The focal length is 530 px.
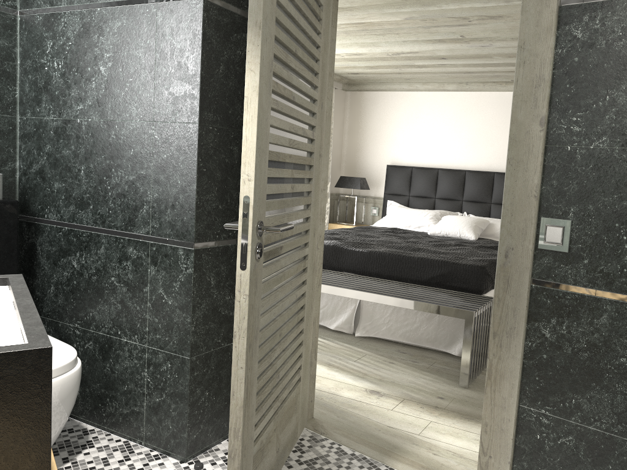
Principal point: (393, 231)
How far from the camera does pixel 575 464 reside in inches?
84.8

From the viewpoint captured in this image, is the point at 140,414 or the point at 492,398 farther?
the point at 140,414

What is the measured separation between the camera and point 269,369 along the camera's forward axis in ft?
7.47

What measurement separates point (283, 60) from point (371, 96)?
5971 millimetres

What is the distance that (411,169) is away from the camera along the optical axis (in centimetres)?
762

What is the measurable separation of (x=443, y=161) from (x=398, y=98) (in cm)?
115

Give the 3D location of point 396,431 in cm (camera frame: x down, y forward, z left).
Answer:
(115, 308, -1)

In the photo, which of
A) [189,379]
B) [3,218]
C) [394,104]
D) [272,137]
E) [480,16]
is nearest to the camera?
[272,137]

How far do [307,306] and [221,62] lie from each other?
4.24ft

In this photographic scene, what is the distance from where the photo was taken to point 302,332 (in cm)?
283

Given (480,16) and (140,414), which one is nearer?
(140,414)

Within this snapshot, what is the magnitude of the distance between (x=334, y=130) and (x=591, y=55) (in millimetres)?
6166

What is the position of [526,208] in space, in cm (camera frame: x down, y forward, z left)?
(-9, 221, -55)

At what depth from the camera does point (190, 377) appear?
8.39 feet

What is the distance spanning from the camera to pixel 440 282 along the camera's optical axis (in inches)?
178

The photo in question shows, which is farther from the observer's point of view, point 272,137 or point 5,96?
point 5,96

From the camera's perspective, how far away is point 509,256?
7.43 ft

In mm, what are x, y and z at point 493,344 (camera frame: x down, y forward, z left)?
(492, 2324, -431)

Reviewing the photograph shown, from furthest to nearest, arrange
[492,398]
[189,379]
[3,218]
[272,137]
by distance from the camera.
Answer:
[3,218] → [189,379] → [492,398] → [272,137]

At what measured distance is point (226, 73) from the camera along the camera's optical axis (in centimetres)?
255

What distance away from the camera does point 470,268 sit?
4.42 m

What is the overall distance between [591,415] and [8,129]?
3290 millimetres

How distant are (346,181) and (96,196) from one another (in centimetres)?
503
